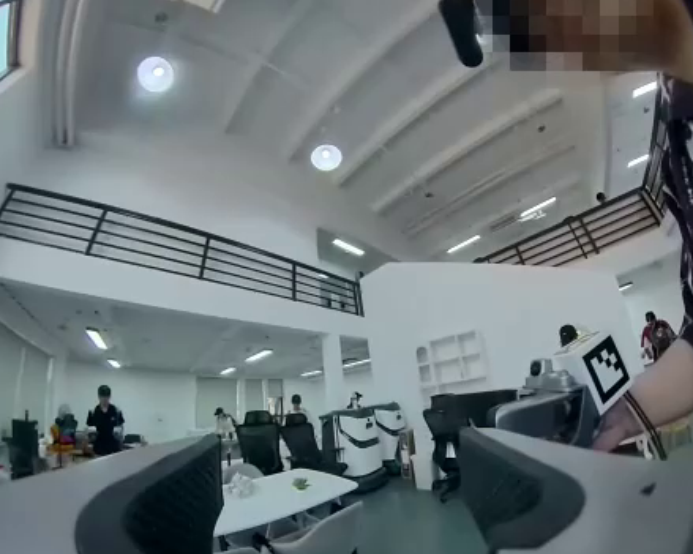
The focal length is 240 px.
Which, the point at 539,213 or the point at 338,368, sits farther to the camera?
the point at 539,213

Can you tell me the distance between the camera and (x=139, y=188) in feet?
9.826

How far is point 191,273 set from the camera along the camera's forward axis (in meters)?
3.095

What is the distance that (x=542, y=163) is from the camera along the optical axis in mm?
5143

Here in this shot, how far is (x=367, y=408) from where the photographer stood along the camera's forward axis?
3.064 meters

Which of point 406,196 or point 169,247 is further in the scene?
point 406,196

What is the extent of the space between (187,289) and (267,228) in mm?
2046

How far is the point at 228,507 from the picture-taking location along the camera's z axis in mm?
714

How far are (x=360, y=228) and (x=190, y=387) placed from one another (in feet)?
23.163

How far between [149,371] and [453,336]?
8.117m

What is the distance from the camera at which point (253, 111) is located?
4337 millimetres

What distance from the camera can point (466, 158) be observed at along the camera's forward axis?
208.53 inches

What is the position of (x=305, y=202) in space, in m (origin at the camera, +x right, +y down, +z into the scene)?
(-0.912, -1.688, 5.348)

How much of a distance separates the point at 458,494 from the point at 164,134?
7017 millimetres

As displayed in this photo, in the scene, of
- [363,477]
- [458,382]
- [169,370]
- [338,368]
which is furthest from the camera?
[169,370]

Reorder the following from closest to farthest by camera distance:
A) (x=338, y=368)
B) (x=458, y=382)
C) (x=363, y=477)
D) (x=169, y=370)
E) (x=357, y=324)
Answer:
1. (x=363, y=477)
2. (x=458, y=382)
3. (x=338, y=368)
4. (x=357, y=324)
5. (x=169, y=370)

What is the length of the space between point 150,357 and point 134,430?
259.2 cm

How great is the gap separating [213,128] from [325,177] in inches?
113.82

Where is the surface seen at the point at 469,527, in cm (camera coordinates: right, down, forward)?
(103.6, 197.9, 115.4)

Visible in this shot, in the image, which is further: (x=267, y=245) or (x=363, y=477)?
(x=267, y=245)

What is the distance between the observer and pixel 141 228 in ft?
9.104

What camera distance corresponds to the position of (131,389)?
16.399 ft

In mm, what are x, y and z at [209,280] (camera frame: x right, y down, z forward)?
(-1965, -4, 3166)
